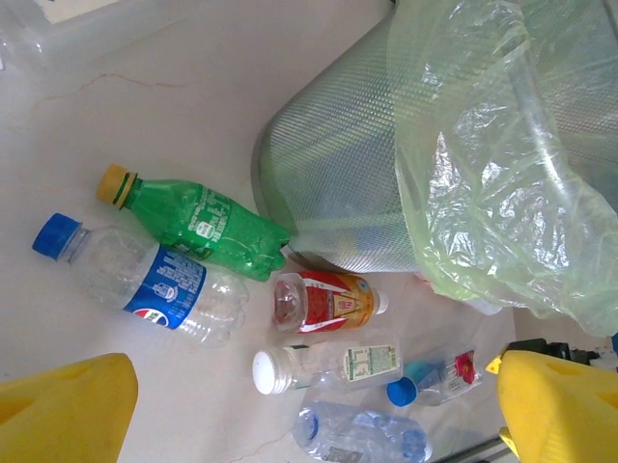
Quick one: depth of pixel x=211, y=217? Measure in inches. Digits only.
11.9
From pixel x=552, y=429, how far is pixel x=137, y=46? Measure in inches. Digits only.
15.9
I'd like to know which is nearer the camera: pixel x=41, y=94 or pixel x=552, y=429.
pixel x=552, y=429
